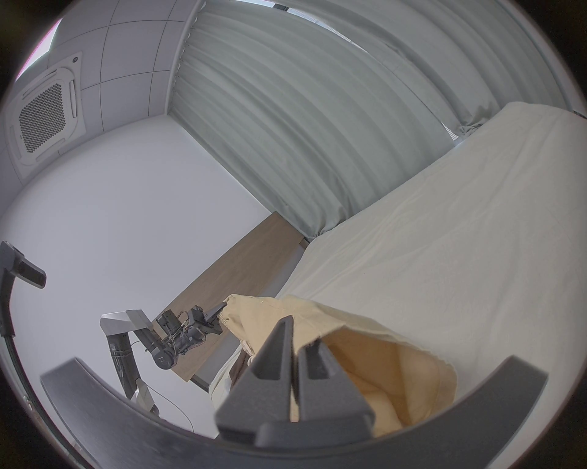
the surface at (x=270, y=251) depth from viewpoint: 133.1 centimeters.
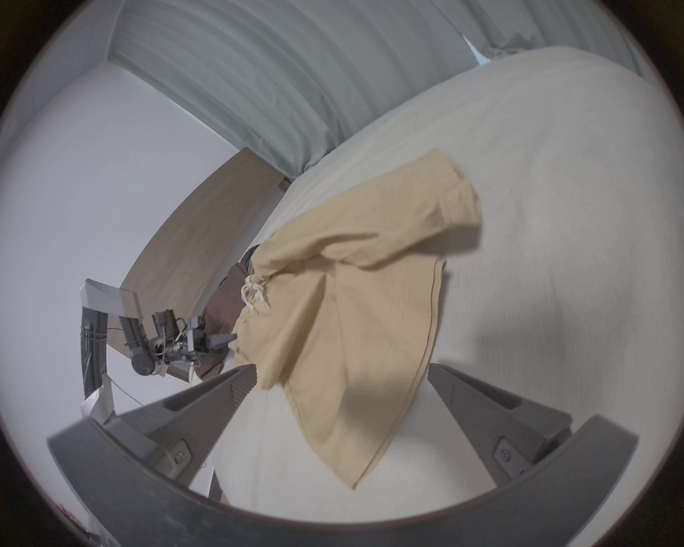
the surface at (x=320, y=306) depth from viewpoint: 22.9 centimeters.
